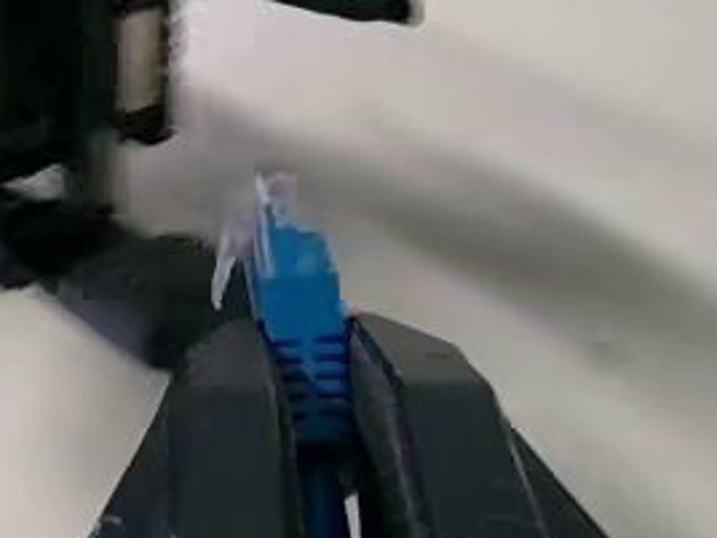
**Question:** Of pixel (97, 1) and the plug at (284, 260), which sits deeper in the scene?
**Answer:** Pixel (97, 1)

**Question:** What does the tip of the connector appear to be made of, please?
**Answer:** Clear plastic

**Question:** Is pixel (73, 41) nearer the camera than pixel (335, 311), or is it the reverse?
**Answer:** Pixel (335, 311)

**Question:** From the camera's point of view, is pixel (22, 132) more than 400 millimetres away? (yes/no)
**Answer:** No

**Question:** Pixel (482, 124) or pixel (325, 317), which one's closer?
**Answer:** Pixel (325, 317)

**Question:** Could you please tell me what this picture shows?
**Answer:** A dark gripper holds a blue cable with a clear-tipped connector above a pale surface, with some dark objects at the left.

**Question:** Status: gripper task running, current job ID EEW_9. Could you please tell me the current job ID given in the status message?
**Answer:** The current job ID is EEW_9.

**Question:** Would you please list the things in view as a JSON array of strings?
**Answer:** ["gripper fingers", "blue cable with a connector", "pale surface", "dark objects"]

